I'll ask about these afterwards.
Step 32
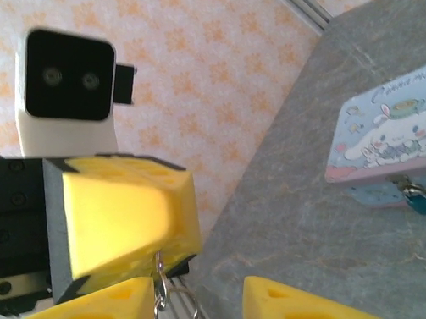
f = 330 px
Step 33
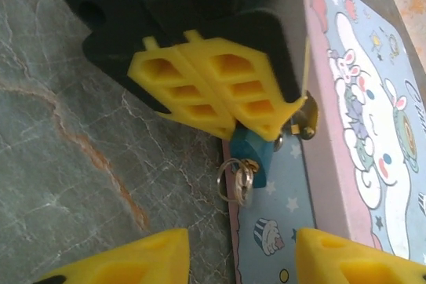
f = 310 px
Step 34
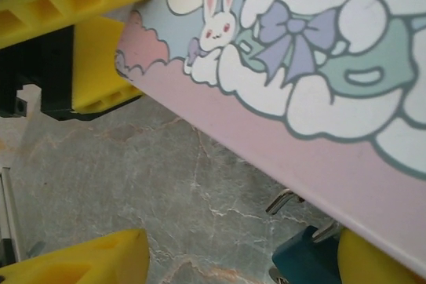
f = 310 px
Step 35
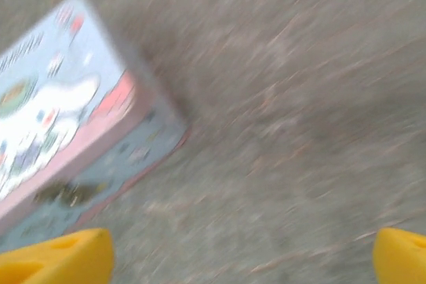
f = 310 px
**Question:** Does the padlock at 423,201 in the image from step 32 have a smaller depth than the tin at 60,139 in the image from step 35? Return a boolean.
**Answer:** False

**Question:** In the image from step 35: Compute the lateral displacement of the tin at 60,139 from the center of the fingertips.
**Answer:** 11.7 centimetres left

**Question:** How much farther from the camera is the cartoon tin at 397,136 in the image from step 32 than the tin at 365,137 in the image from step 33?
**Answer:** 19.0 centimetres

